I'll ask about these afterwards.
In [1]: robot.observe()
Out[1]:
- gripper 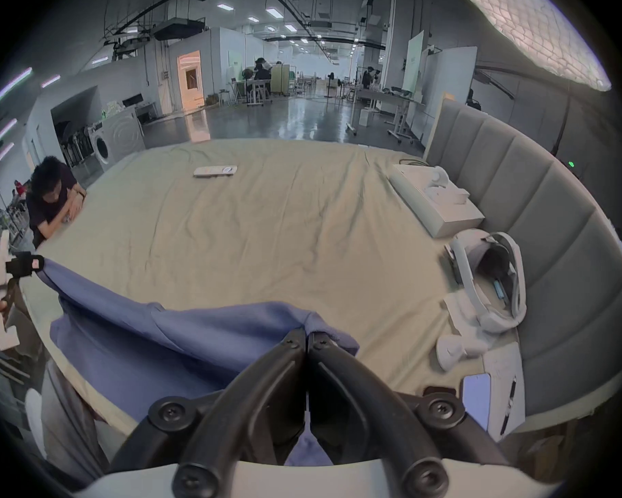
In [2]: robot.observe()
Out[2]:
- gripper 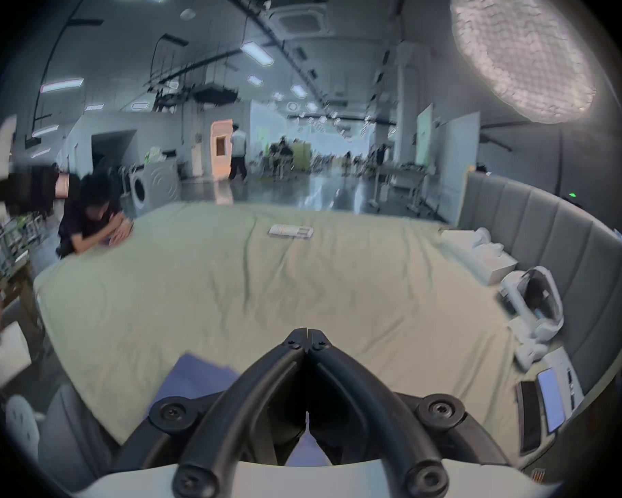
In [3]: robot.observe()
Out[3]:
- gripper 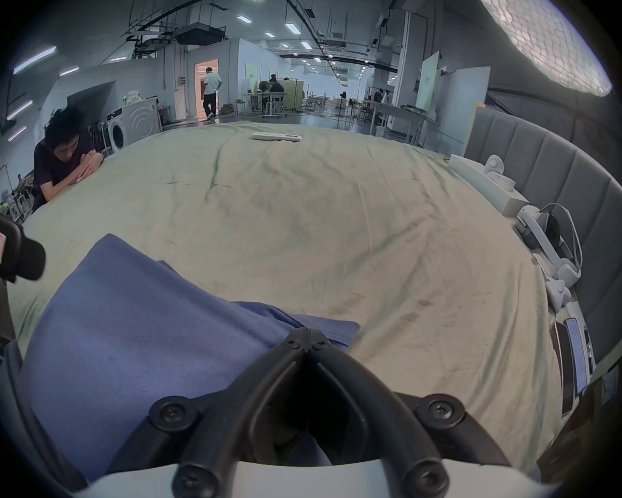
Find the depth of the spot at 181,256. 17 cm.
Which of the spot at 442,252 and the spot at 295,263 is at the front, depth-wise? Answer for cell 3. The spot at 295,263 is nearer.
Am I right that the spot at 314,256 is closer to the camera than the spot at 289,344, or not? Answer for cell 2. no
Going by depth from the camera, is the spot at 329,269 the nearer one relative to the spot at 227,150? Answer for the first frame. yes
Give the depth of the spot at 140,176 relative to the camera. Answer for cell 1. Depth: 61 cm.
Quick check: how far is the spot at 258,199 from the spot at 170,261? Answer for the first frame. Around 27 cm.
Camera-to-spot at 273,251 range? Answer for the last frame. Close to 19 cm.
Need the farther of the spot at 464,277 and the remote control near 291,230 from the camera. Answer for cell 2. The remote control near 291,230.
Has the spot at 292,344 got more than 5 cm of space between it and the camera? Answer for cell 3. yes
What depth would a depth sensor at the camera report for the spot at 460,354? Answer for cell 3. It's 12 cm away.
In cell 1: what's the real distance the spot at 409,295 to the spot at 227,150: The distance is about 87 cm.
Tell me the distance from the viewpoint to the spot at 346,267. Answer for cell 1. Around 37 cm.
